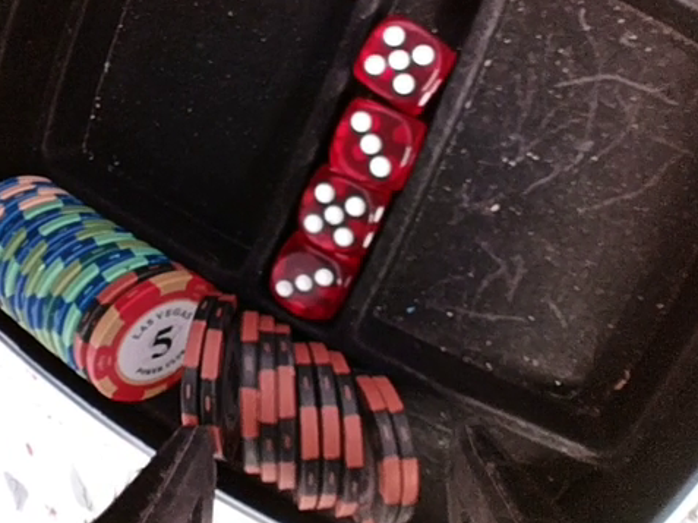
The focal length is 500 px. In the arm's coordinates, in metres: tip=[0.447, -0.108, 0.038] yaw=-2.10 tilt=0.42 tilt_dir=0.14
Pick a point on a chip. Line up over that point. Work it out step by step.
Chip: pixel (331, 444)
Spot straight below the gripper: (331, 448)
Gap right in the image ~ 0.002 m
Gap up in the image ~ 0.007 m
Image right, in the arm's axes = (cos(yaw), sin(yaw)) = (cos(-2.10), sin(-2.10)) = (-0.505, -0.863)
Image up, in the arm's axes = (-sin(yaw), cos(yaw)) = (0.863, -0.505)
Move = gap right * image right + gap up * image up = 0.002 * (-0.505, -0.863) + 0.007 * (0.863, -0.505) = (0.005, -0.005) m
Goal = tip + move = (0.447, -0.108) + (0.005, -0.005) = (0.452, -0.113) m
Distance to move = sqrt(0.005**2 + (-0.005)**2) = 0.007 m
Lined up before the move (within 0.02 m)? 0.007 < 0.02, so yes
